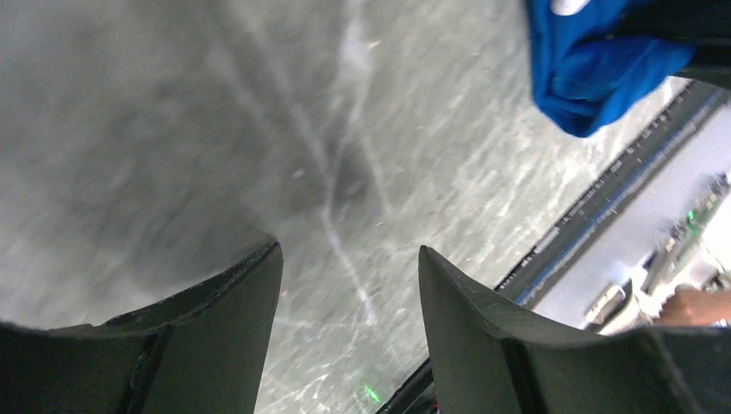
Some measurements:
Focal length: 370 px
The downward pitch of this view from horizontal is 41°.
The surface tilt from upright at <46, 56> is 90°.
